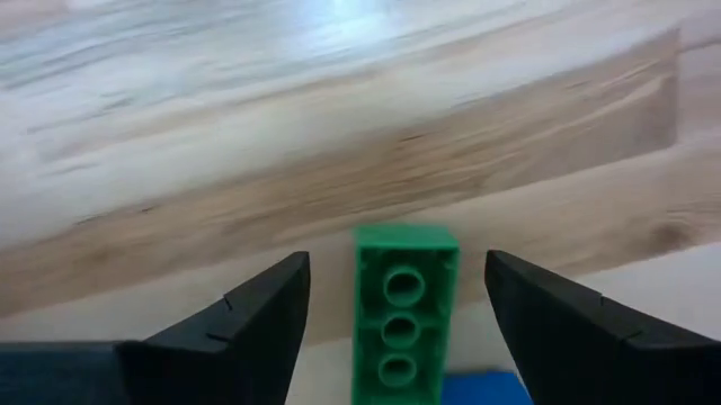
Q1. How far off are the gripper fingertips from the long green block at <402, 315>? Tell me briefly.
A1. The long green block at <402, 315> lies roughly 1.7 cm from the fingertips.

